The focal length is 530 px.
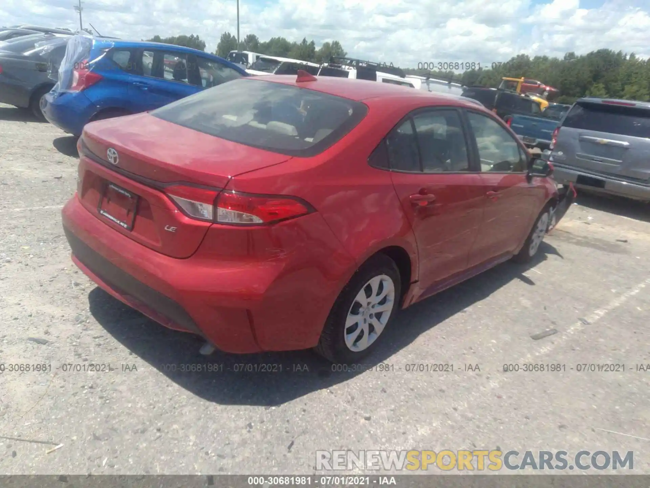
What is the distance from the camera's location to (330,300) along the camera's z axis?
9.50 feet

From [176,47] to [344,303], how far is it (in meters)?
6.62

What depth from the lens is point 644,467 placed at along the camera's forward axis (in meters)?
2.88

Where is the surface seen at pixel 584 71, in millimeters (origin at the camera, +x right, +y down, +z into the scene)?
(23017, -15289, 47406)

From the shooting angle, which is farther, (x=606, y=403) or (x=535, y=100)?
(x=535, y=100)

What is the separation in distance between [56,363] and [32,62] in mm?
8335

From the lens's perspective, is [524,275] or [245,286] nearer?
[245,286]

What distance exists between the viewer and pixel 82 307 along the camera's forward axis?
3617mm

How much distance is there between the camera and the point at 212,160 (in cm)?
268

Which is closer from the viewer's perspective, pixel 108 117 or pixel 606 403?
pixel 606 403

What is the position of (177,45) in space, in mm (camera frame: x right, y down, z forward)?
(-2353, -3156, 8500)

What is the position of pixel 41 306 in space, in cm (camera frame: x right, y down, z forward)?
(-188, 42, 355)

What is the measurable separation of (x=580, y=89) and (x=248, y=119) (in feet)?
170

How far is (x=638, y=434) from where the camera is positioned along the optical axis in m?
3.14

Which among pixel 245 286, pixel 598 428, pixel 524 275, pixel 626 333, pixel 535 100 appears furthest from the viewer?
pixel 535 100

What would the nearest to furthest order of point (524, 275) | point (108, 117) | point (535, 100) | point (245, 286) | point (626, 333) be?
point (245, 286), point (626, 333), point (524, 275), point (108, 117), point (535, 100)

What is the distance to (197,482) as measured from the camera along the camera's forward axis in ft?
7.85

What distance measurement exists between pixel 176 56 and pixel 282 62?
38.8 ft

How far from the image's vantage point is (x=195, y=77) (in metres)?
8.49

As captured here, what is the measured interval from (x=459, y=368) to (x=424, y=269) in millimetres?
695

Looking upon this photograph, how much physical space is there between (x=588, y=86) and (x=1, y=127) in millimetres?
49239

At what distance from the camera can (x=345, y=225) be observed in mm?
2863

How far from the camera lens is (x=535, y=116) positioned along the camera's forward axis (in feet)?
41.1
